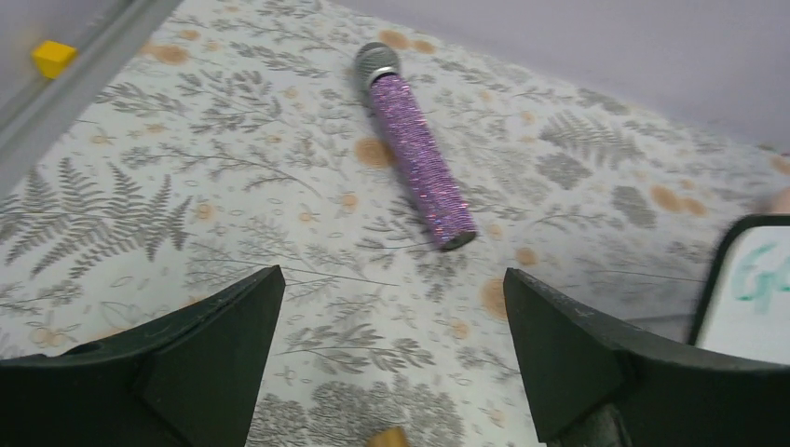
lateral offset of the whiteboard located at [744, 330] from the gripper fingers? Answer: right: 7.5 in
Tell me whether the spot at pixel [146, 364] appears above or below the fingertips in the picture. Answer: below
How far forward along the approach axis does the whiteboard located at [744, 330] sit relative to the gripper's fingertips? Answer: about 0.5 in
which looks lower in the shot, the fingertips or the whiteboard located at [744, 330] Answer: the whiteboard located at [744, 330]
